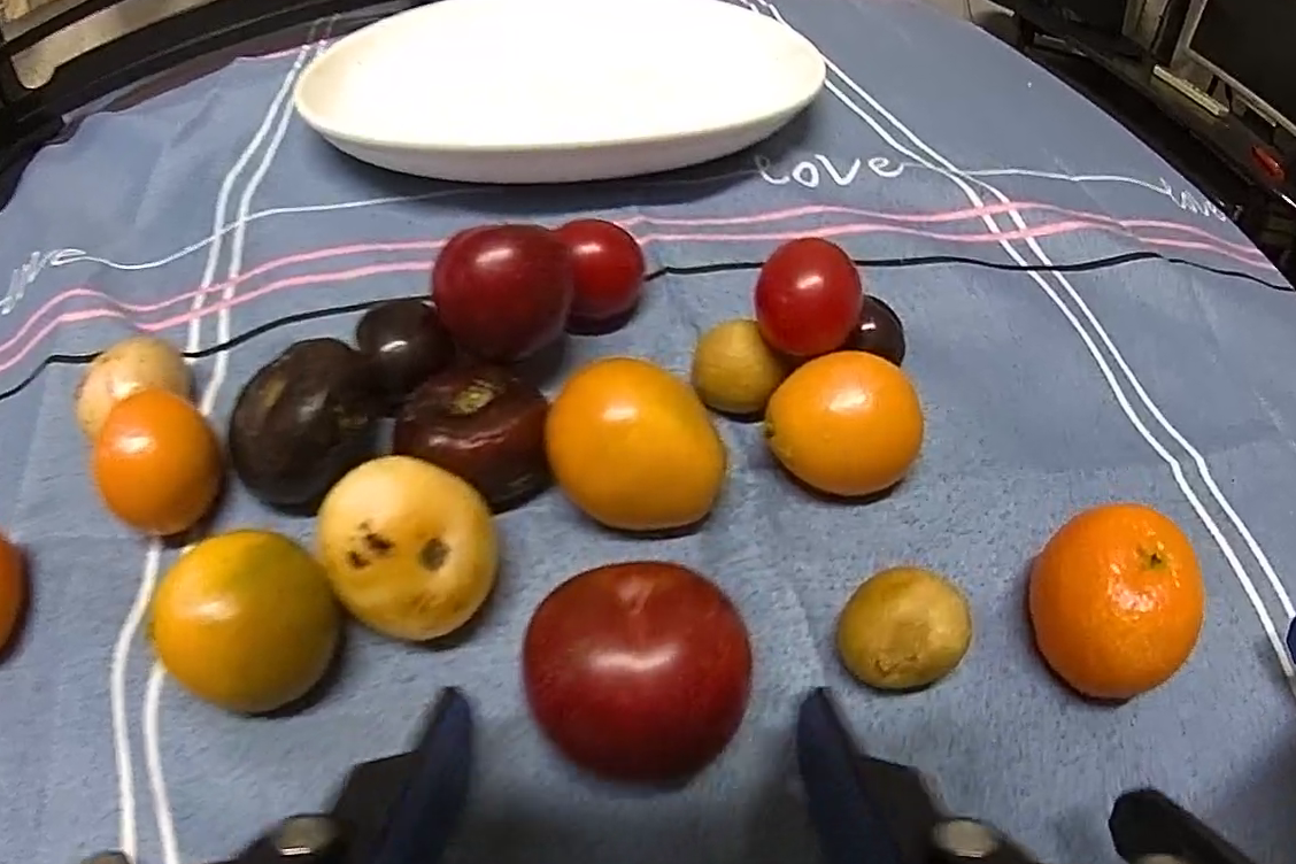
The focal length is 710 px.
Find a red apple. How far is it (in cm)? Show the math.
Position in the image: (639, 670)
Opposite edges: (523, 673), (751, 673)
Apparent size = 751 - 523 = 228 px
Physical size ~ 3.9 cm
Distance = focal length * physical size / apparent size = 710 * 3.9 / 228 = 12.1 cm
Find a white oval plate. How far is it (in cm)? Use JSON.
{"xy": [564, 78], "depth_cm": 31.7}
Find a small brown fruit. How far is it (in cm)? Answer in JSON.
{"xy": [903, 626], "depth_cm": 13.2}
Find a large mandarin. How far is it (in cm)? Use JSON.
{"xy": [1118, 601], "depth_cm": 12.3}
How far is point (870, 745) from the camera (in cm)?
13.8
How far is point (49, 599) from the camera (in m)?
0.15
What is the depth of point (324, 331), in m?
0.21
